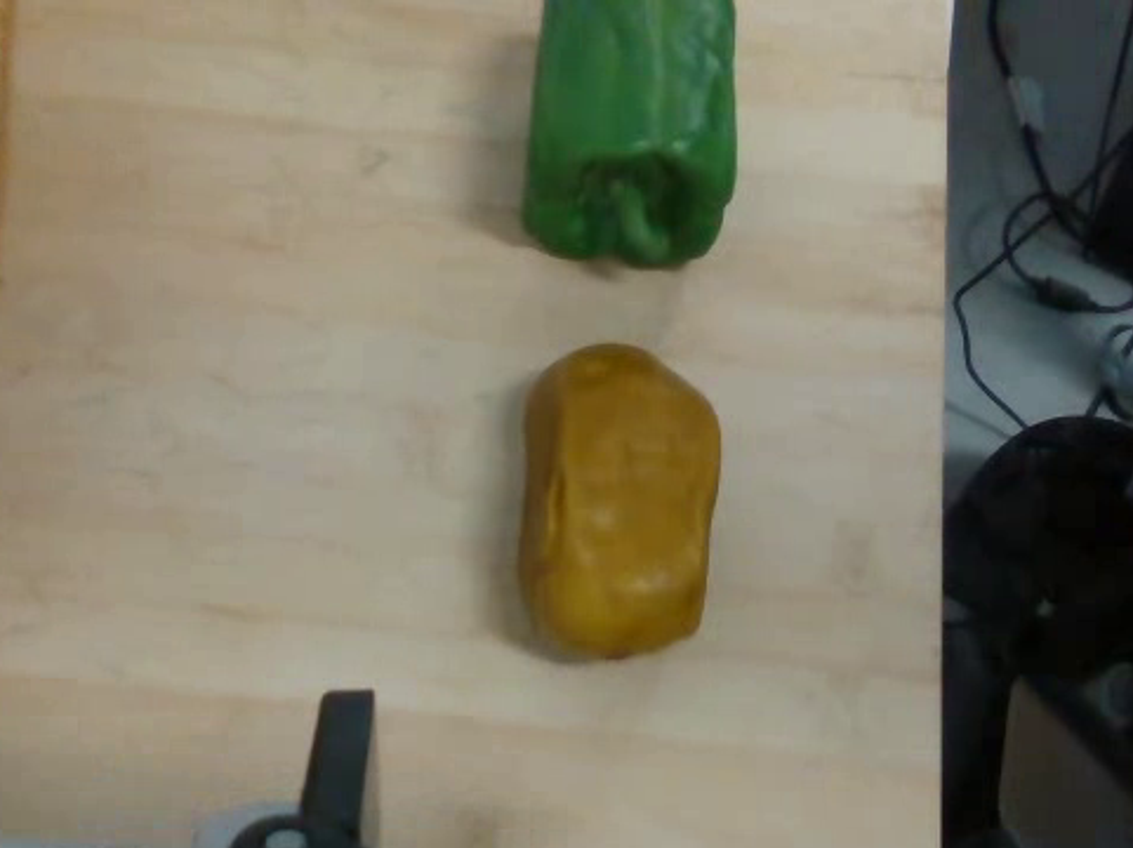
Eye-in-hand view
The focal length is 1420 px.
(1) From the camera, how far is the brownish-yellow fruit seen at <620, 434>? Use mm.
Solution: About 383 mm from the camera.
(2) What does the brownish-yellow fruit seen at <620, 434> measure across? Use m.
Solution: It measures about 0.051 m.
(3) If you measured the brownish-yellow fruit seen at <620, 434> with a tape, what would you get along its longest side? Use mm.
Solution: 86 mm.
